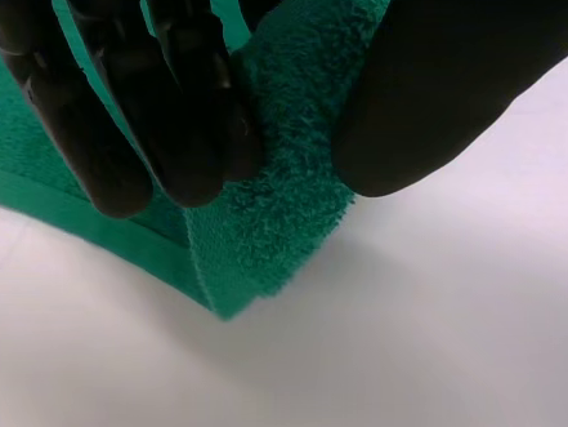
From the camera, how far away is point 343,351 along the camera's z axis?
0.200m

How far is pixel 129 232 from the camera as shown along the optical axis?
0.230m

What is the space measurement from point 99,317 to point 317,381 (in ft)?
0.332

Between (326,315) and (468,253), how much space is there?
61mm

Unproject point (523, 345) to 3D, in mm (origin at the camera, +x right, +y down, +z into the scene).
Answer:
(88, 49, 192)

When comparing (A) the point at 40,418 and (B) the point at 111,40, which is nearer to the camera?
(B) the point at 111,40

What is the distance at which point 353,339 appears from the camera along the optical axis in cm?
20.0

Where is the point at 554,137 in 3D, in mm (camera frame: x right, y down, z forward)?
(107, -30, 207)

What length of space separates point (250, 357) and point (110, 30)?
0.139 metres

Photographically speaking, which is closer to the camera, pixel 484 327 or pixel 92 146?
pixel 92 146

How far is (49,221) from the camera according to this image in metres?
0.241

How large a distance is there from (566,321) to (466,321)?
0.111ft

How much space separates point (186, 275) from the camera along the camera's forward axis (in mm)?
219

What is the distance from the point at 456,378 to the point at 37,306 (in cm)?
18.4

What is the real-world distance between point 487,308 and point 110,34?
0.542 ft

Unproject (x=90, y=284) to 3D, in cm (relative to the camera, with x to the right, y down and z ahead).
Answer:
(-9.0, 3.3, 22.9)

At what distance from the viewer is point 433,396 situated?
0.626 feet

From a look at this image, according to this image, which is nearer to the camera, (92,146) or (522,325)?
(92,146)

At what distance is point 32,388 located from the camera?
22.0cm

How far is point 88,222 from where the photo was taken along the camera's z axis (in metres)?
0.236

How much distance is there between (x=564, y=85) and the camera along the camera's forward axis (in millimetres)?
210
